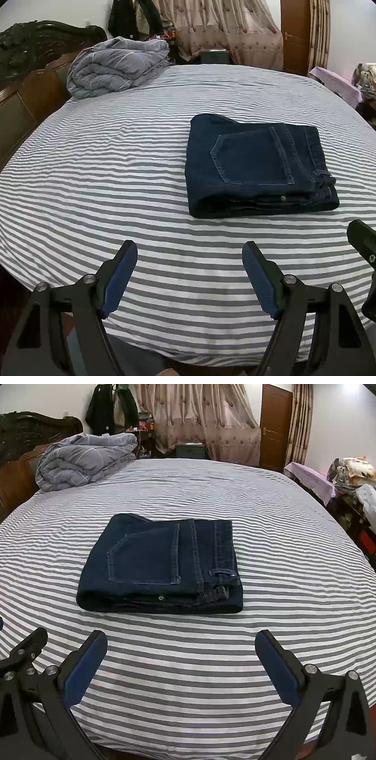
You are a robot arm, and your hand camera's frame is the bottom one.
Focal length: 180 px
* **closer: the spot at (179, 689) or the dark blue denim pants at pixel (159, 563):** The spot at (179, 689)
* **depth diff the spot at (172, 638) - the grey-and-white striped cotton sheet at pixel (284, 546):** -17.3 cm
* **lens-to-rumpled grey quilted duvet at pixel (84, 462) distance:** 71.5 cm
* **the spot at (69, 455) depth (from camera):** 67.1 cm
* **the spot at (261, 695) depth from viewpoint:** 19.6 cm
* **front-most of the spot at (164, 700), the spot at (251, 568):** The spot at (164, 700)
